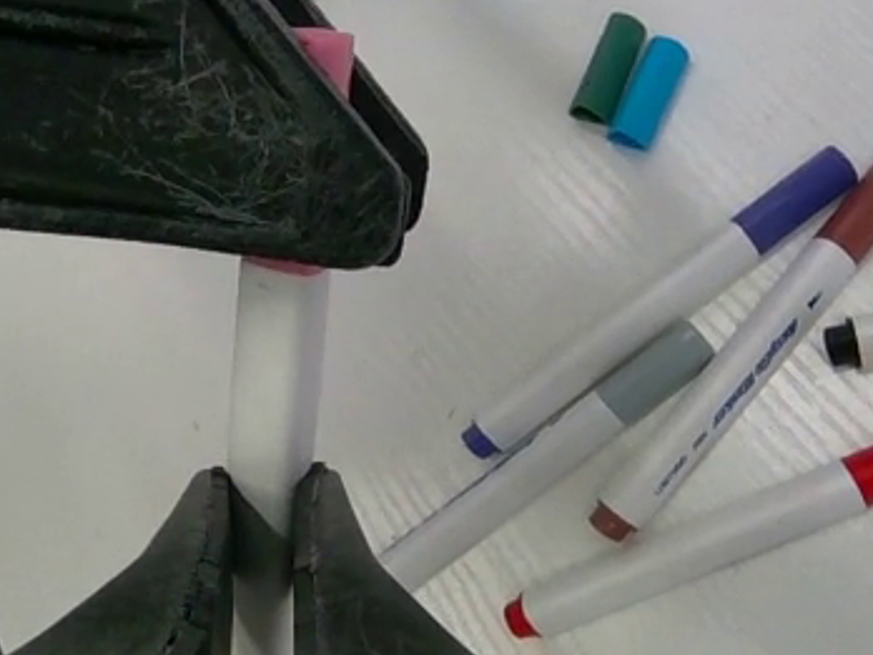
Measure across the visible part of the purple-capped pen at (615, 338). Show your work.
Real size ≈ 12.1 cm
Opposite edges: (470, 450), (849, 160)
Size in the image = √((849 - 470)² + (450 - 160)²) = 477 px
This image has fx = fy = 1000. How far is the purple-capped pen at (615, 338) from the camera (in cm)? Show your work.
Distance from the camera = focal length × real size / size in the image = 1000 × 12.1 / 477 = 25.4 cm
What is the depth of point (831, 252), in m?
0.241
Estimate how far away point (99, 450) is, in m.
0.356
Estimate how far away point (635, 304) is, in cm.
26.4
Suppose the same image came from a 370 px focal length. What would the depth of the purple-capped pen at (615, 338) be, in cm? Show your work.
Distance from the camera = focal length × real size / size in the image = 370 × 12.1 / 477 = 9.4 cm
